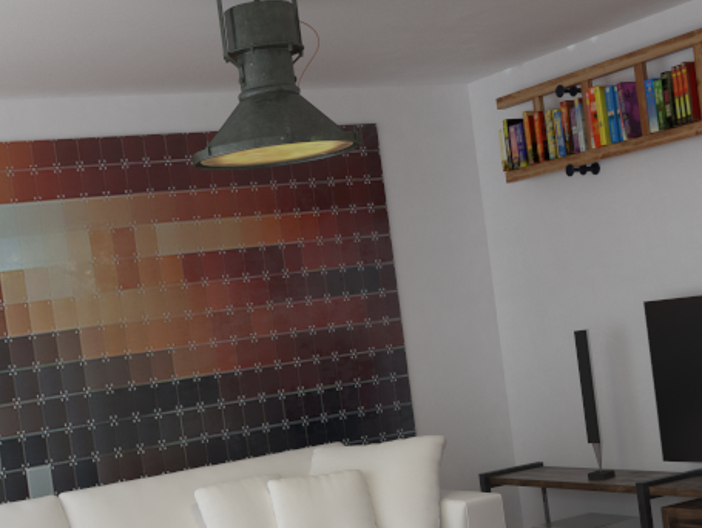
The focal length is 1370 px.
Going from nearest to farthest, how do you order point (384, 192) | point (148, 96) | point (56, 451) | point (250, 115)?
1. point (250, 115)
2. point (56, 451)
3. point (148, 96)
4. point (384, 192)

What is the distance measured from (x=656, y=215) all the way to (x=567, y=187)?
0.61m

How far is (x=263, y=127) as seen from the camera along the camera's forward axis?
4.45m

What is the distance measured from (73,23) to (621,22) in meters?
2.57

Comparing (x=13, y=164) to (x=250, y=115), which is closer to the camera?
(x=250, y=115)

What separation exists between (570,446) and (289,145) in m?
2.93

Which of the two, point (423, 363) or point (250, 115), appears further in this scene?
point (423, 363)

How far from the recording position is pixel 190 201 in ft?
21.0

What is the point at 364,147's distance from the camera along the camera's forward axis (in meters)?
6.91

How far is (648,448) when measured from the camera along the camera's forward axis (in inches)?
250

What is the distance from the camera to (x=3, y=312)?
5.88 meters

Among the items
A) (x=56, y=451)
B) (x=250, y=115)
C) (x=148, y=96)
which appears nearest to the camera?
(x=250, y=115)

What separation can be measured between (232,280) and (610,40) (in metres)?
2.05

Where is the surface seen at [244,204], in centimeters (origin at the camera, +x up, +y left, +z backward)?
(28, 51, -653)

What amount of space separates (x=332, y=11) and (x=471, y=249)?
2304 millimetres

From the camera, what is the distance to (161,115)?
6375mm

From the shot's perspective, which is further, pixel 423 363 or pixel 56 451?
pixel 423 363

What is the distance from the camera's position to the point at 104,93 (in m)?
6.17

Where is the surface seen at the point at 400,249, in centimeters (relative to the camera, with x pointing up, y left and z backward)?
(7, -25, -698)

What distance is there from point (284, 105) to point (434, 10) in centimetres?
113

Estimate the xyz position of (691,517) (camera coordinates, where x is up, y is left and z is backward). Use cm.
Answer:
(-105, -141, -566)

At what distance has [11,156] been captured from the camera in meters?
5.98

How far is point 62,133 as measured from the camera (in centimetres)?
612
